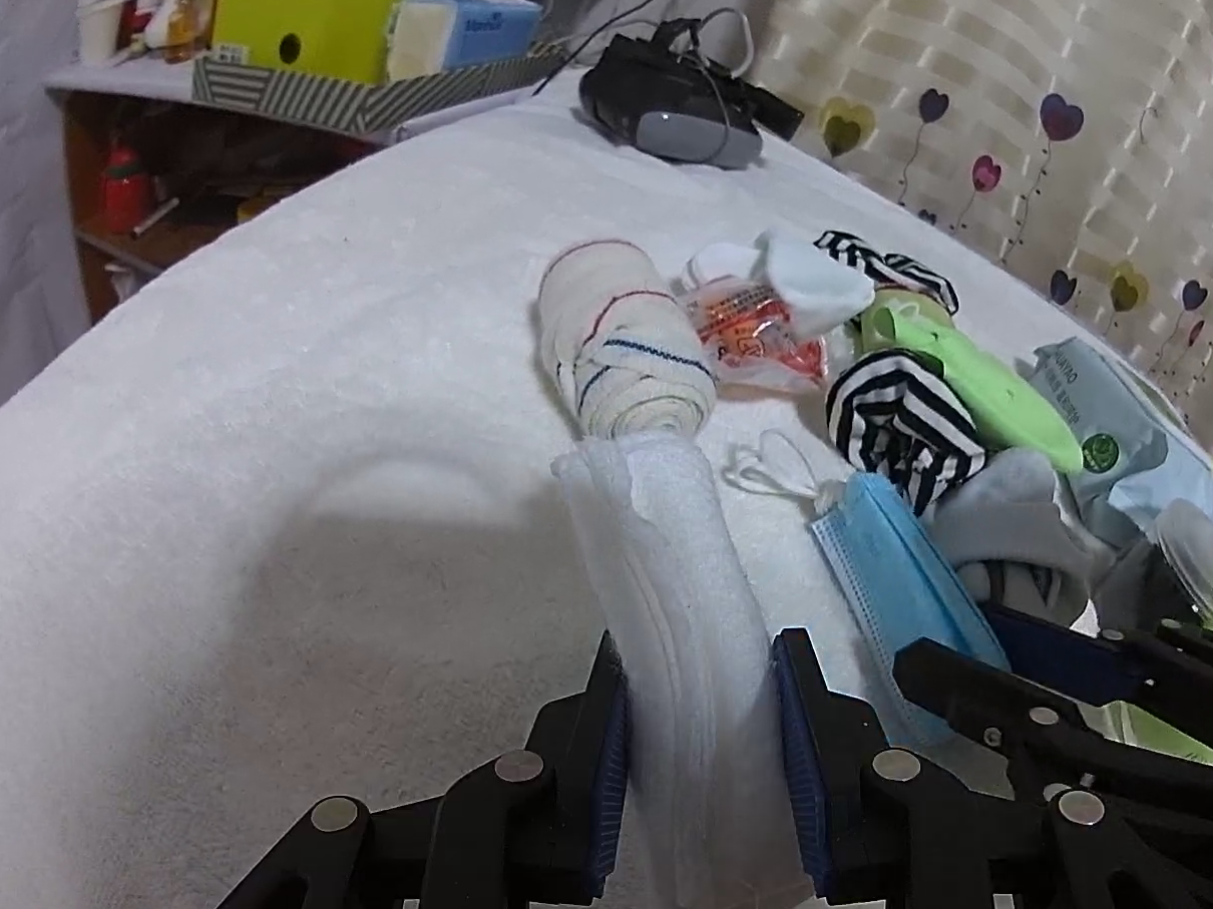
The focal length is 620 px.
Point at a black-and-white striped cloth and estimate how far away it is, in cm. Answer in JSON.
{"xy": [899, 424], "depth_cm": 21.3}
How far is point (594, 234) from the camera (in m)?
0.29
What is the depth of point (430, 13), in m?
0.33
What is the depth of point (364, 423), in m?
0.17
